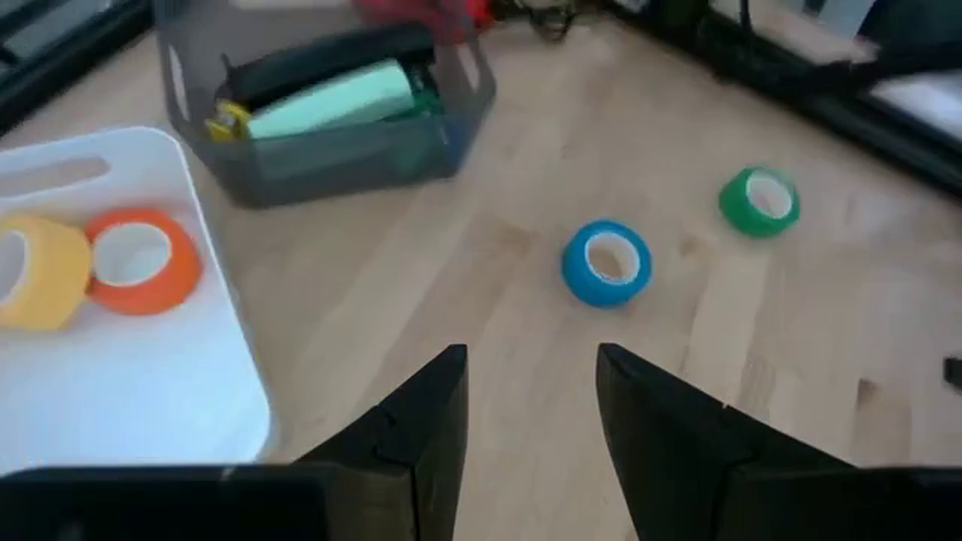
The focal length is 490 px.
Would lining up on the green roll at x=759, y=203 mean heading right?
Options: Yes | No
Yes
Would moving the gripper 5.4 inches in its pointing direction leave it still before the orange roll at x=140, y=260?
Options: No | Yes
Yes
Would the hand remain short of the green roll at x=759, y=203 following a 30 inches forward move along its axis?
Options: No | Yes
No
What's the remaining forward stroke to the blue tape roll at x=609, y=262?
Options: 5.1 inches | 1.5 inches | 9.7 inches | 2.7 inches
9.7 inches
I want to touch the green stapler. How should I move, in my own frame?
Options: left by 4.5 inches, up by 2.3 inches, forward by 10.1 inches | left by 4.5 inches, down by 2.3 inches, forward by 10.1 inches | right by 4.5 inches, down by 2.3 inches, forward by 10.1 inches | right by 4.5 inches, up by 2.3 inches, forward by 10.1 inches
left by 4.5 inches, up by 2.3 inches, forward by 10.1 inches
What advance is still needed to bring the fingertips level with the yellow roll at x=38, y=271?
Options: 0.9 inches | 5.5 inches | 1.6 inches | 3.0 inches
5.5 inches
